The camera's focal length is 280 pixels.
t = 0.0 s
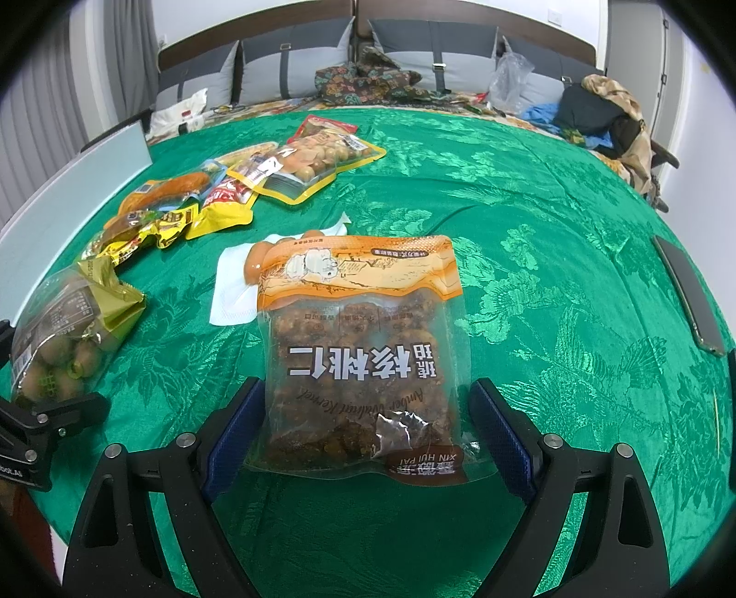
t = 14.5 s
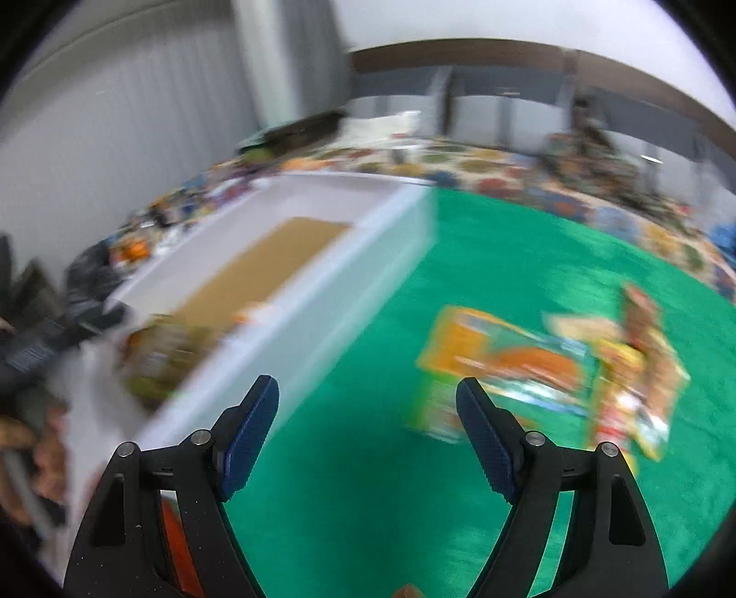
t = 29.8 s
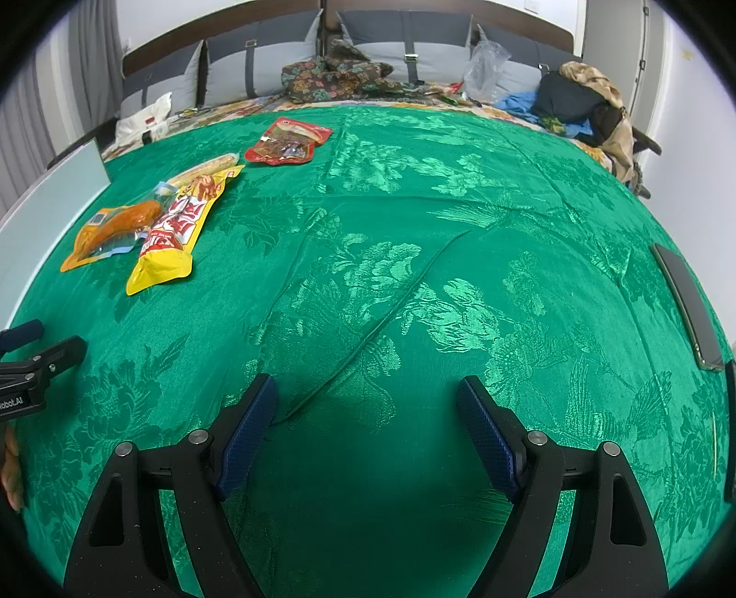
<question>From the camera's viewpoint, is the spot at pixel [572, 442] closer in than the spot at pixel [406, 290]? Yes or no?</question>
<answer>yes</answer>
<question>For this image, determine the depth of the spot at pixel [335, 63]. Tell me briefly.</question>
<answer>Maybe 83.8cm.</answer>
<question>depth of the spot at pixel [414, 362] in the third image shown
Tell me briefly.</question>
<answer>Roughly 12.7cm from the viewpoint.</answer>
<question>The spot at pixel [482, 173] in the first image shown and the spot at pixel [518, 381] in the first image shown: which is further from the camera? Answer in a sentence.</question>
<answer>The spot at pixel [482, 173] in the first image shown sits farther back.</answer>
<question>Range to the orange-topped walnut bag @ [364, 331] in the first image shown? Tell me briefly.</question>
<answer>Somewhere near 11.4cm.</answer>
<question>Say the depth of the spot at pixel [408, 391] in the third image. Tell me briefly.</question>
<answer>Depth: 11.8cm.</answer>
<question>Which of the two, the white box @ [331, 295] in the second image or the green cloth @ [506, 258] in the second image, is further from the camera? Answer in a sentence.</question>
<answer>I think the green cloth.</answer>
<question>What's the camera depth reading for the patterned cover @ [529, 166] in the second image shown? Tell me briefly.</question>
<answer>Depth: 83.1cm.</answer>
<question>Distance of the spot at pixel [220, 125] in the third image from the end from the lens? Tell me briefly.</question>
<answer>Roughly 49.5cm from the viewpoint.</answer>
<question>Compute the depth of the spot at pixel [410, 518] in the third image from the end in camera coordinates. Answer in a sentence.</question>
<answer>I'd say 8.2cm.</answer>
